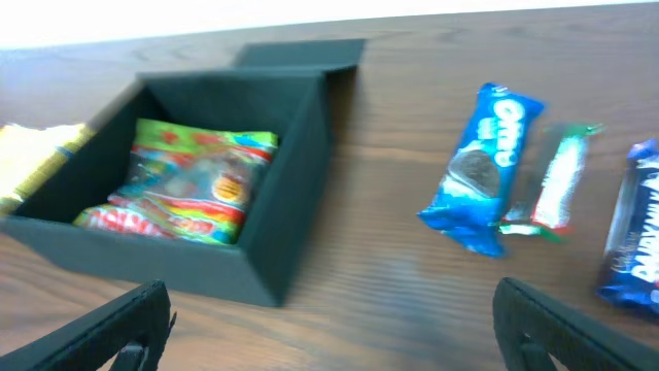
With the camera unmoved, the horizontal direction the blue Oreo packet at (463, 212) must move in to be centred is left.
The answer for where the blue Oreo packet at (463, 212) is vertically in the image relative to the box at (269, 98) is down.
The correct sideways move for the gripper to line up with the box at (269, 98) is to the left.
